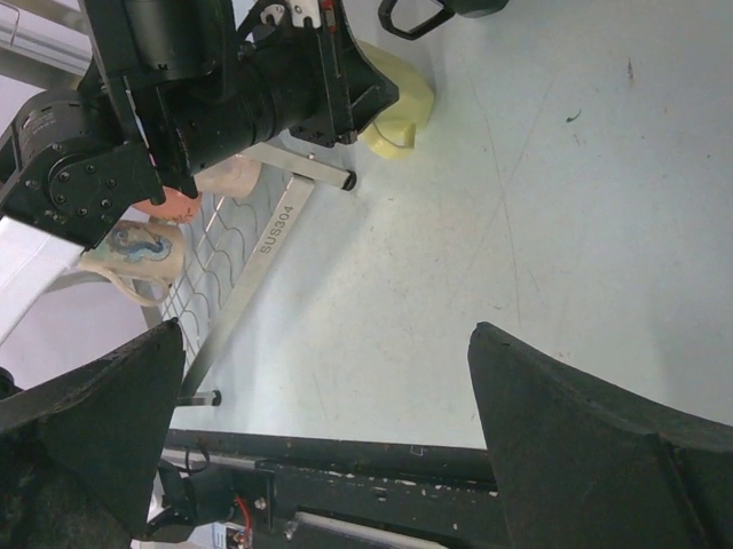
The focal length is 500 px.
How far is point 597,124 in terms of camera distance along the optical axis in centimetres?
38.1

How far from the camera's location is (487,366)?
0.438ft

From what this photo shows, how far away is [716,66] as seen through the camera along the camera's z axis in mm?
333

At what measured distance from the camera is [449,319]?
1.490ft

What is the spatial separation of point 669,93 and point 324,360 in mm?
400

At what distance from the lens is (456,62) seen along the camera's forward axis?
0.477m

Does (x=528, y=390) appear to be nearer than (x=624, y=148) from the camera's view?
Yes

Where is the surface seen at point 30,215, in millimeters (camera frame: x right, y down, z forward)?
(-184, -32, 255)

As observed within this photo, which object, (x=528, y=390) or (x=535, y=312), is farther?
(x=535, y=312)

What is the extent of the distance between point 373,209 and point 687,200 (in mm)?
283

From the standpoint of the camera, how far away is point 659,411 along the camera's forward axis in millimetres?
87

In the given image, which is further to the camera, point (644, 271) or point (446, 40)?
point (446, 40)

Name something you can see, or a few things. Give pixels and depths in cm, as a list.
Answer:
- flat steel strip (281, 224): 54.0 cm
- dish rack (230, 235): 64.1 cm
- beige mug (141, 249): 68.1 cm

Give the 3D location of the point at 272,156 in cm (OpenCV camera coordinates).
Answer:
(-9.3, -11.7, 48.0)

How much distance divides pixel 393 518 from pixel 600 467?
441 millimetres

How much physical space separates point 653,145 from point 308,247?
371mm

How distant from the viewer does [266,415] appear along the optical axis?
24.77 inches

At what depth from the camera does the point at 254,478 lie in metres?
0.622
